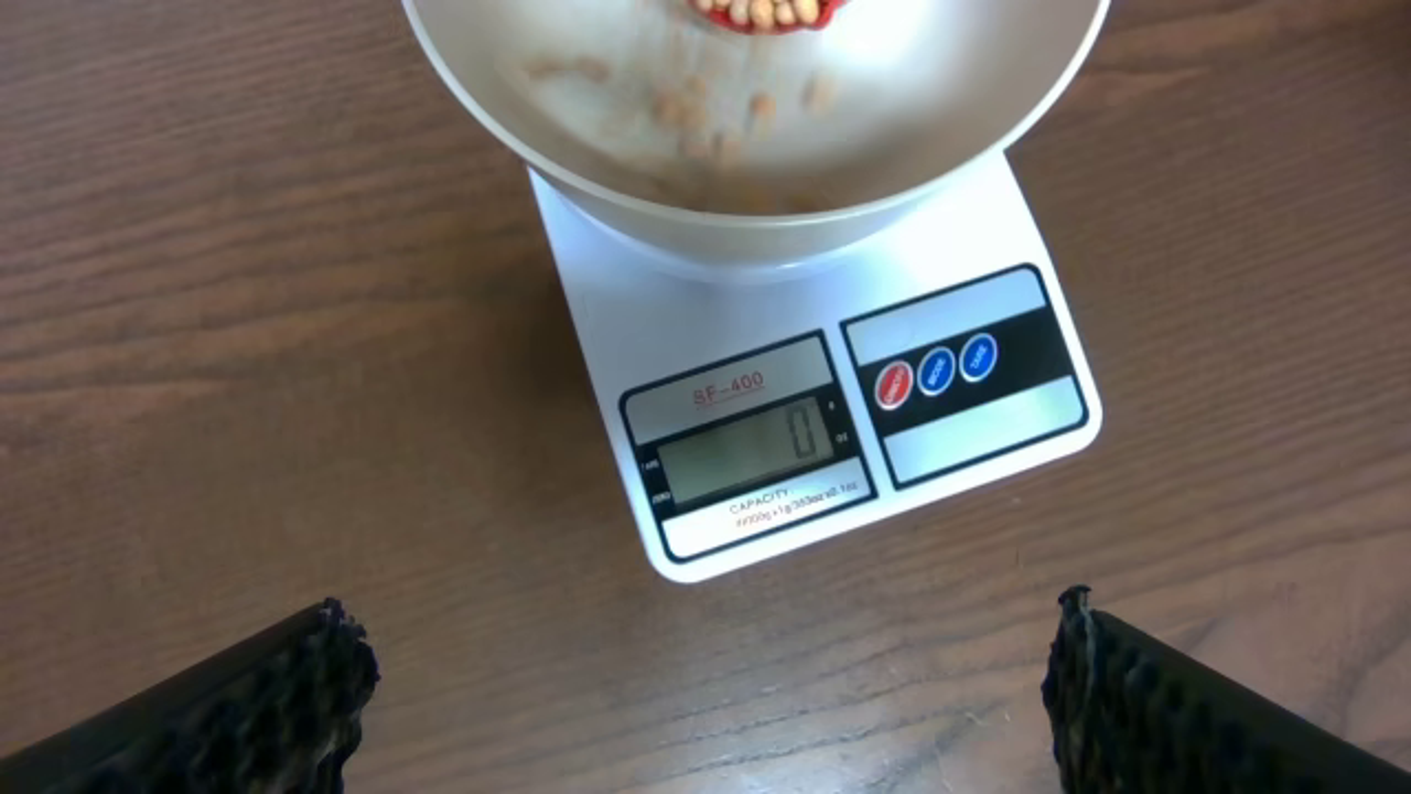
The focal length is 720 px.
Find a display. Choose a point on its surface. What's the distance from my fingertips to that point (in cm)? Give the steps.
Where the fingertips would meet: at (703, 651), depth ≈ 9.5 cm
Display: at (772, 442), depth ≈ 22.2 cm
Ahead = object depth - fingertip depth = 22.2 - 9.5 = 12.7 cm
Right of the fingertips ≈ 2.0 cm
Down from the fingertips ≈ -2.0 cm
Distance = √(ahead² + right² + down²) = √(12.7² + 2.0² + (-2.0)²) = 13.0 cm
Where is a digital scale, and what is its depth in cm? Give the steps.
Position in the image: (830, 389)
Edges: (593, 387), (1039, 238)
Span in pixels = √((1039 - 593)² + (387 - 238)²) = 470 px
Actual span ≈ 15.0 cm
Distance = focal length · actual span / span in pixels = 720 · 15.0 / 470 = 23.0 cm
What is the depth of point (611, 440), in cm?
22.0
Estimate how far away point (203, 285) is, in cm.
24.8
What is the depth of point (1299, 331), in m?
0.247
